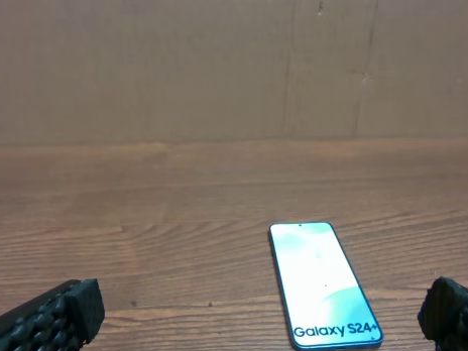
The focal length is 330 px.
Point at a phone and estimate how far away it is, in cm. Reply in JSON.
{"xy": [333, 323], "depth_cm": 27.4}
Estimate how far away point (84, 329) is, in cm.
8.8
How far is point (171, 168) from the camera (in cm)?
51.6
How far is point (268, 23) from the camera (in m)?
0.539
